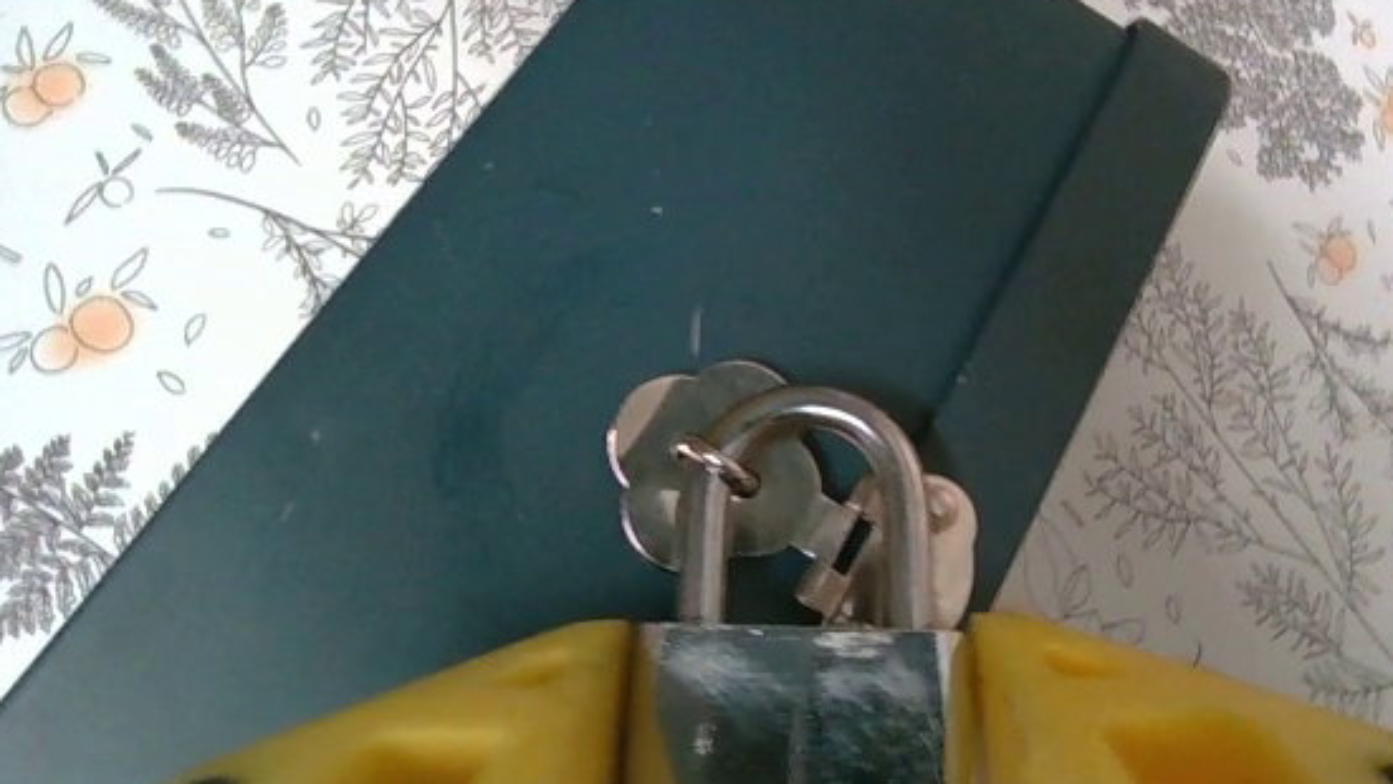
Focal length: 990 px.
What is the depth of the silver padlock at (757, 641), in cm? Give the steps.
True size ≈ 2.6 cm
Opposite edges: (638, 641), (956, 641)
Apparent size = 956 - 638 = 318 px
Depth = focal length · true size / apparent size = 990 · 2.6 / 318 = 8.1 cm
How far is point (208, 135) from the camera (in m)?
0.225
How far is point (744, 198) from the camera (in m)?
0.115
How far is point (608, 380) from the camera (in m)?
0.107
